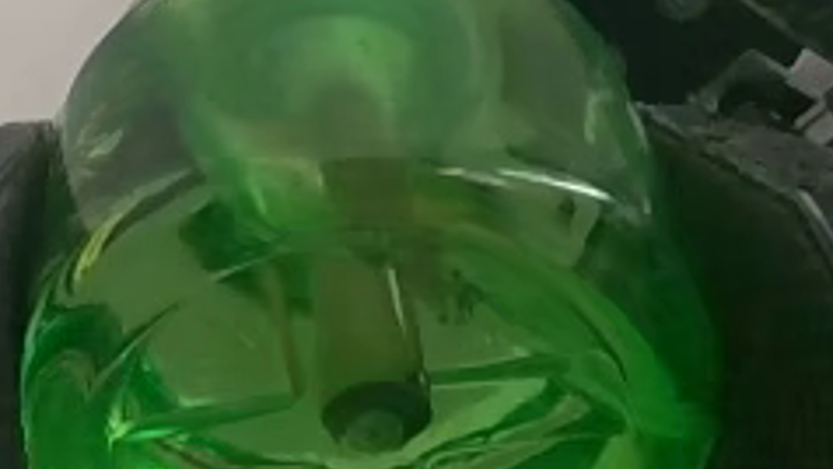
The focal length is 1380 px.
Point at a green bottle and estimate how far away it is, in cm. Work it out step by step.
Pixel: (369, 351)
Endpoints: (40, 285), (691, 285)
Apparent span = 691 - 40 = 651 px
Actual span ≈ 3.9 cm
Distance = focal length × actual span / apparent span = 1380 × 3.9 / 651 = 8.3 cm
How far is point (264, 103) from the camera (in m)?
0.087
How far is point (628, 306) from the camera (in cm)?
8.1
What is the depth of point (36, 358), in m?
0.084
